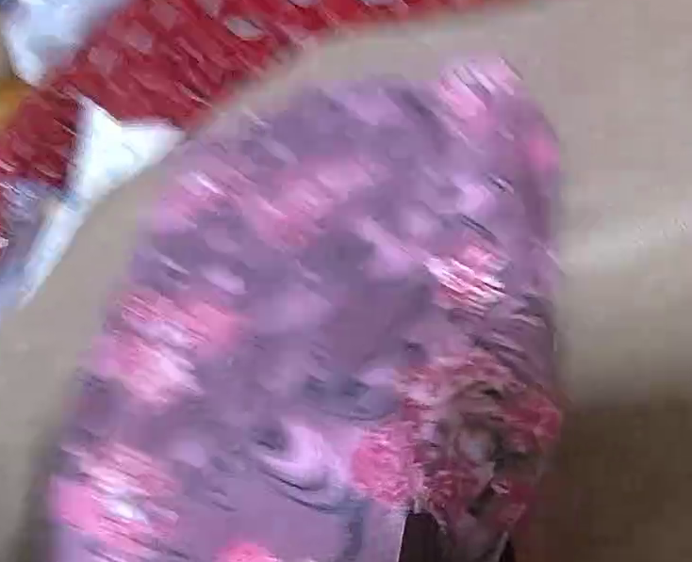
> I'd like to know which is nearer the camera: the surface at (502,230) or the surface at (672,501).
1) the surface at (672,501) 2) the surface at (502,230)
1
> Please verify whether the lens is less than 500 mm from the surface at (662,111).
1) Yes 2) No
1
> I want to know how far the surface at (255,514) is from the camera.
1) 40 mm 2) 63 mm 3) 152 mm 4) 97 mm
3
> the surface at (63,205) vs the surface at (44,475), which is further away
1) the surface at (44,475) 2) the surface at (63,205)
2
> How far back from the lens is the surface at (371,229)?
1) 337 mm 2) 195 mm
2
